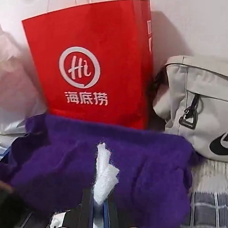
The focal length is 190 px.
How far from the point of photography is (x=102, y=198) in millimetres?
102

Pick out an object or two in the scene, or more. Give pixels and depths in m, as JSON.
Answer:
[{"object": "white tissue", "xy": [103, 173], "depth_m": 0.116}]

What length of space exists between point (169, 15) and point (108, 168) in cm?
36.5

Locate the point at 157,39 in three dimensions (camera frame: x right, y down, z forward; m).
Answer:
(0.096, -0.164, 0.398)

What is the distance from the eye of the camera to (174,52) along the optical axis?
400 mm

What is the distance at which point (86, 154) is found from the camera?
1.216 feet

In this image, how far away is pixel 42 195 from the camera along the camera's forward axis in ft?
0.944

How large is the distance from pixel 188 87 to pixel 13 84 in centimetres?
36.6

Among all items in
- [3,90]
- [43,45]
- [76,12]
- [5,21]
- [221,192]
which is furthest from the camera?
[5,21]

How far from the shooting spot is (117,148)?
37.6 cm

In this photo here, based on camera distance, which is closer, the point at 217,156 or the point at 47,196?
the point at 47,196

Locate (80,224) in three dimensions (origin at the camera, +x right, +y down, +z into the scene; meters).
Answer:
(-0.014, 0.047, 0.072)

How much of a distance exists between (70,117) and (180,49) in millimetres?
288

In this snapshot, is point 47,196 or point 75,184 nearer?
point 47,196

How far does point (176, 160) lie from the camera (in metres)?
0.302

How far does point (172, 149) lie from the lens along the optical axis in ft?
1.079

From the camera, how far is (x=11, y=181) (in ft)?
1.051

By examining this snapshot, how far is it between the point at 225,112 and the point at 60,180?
0.307 metres
